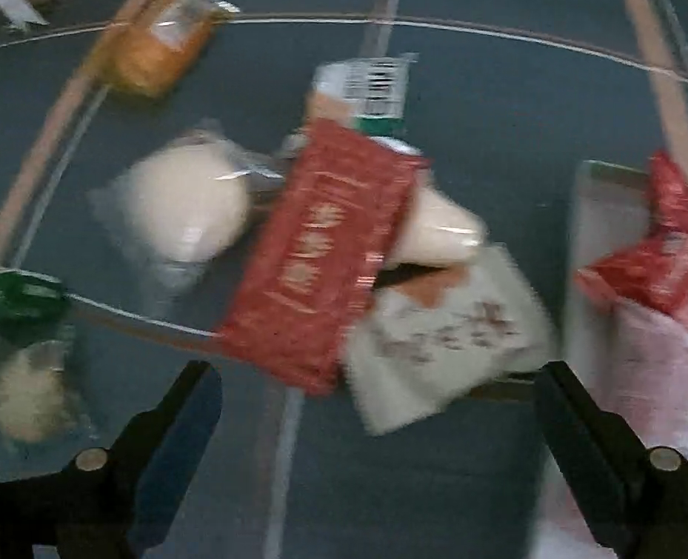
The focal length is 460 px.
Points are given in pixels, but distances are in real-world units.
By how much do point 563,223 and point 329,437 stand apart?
0.155 metres

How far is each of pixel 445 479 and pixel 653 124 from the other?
24.3cm

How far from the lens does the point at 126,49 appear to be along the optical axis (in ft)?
0.776

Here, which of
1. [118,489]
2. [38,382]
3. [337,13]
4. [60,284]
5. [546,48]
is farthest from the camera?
[337,13]

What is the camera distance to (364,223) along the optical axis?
192 millimetres

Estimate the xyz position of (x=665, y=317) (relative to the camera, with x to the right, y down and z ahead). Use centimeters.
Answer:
(13.9, 1.9, 16.2)

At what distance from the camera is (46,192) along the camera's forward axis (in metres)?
0.258

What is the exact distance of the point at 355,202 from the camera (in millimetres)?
195

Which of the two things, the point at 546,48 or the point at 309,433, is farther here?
the point at 546,48

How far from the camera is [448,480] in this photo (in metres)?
0.181

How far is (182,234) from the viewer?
0.641 ft

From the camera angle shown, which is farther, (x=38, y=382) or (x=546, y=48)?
(x=546, y=48)

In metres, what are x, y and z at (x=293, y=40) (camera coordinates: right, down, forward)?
(-0.036, -0.161, 0.277)

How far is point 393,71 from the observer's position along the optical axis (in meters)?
0.225

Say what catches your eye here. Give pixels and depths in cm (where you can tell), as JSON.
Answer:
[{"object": "white packet", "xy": [443, 337], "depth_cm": 18.4}, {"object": "long red packet", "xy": [321, 255], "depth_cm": 19.6}, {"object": "tray", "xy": [580, 211]}]

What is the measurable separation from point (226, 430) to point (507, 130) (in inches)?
8.50

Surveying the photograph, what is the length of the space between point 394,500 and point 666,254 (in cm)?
15.8

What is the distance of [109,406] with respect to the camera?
0.677 ft
